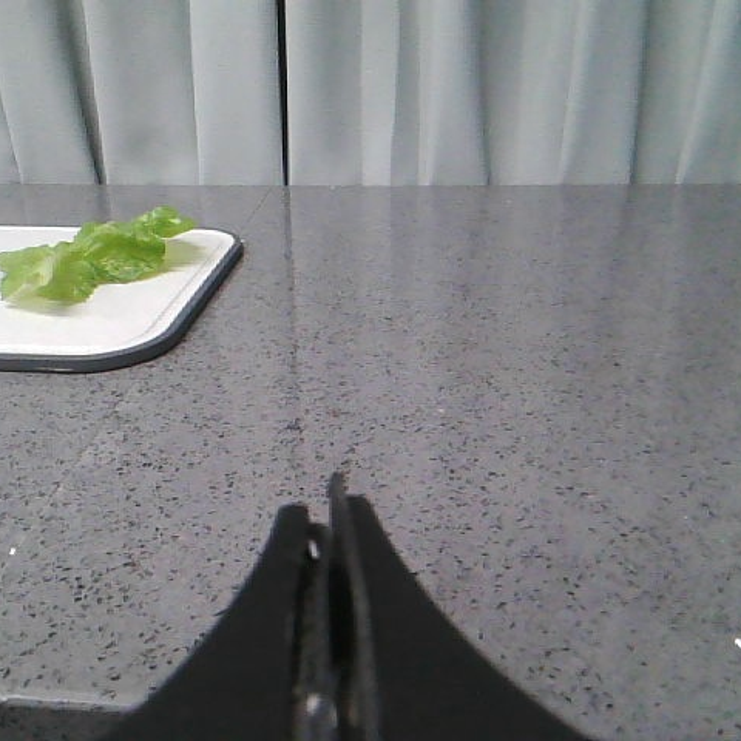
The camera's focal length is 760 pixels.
- Along the approach vector, what's the offset from the TCP to the lettuce at (87, 255) (inches)?
- about 15.5in
- Relative to the gripper, how far over to the left or right is the lettuce at (87, 255) (inches)?
- left: 6.1in
